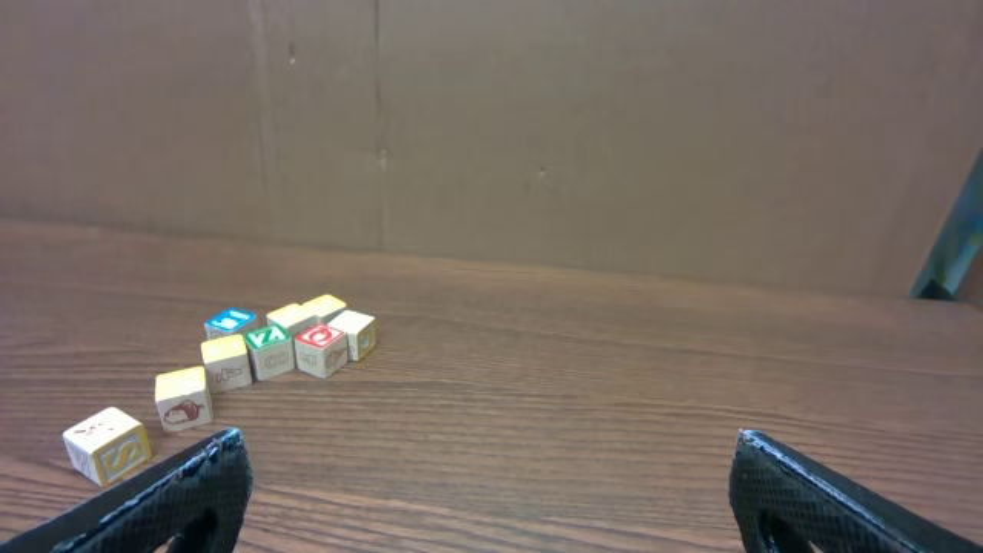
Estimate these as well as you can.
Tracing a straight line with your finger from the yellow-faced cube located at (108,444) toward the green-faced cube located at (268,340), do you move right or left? Right
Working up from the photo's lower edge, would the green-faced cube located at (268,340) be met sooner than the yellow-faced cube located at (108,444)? No
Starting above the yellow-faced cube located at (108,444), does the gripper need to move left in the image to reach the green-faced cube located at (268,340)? No
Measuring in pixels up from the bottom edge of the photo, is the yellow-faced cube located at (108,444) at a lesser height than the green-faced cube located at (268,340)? Yes
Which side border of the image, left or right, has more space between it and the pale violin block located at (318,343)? Right
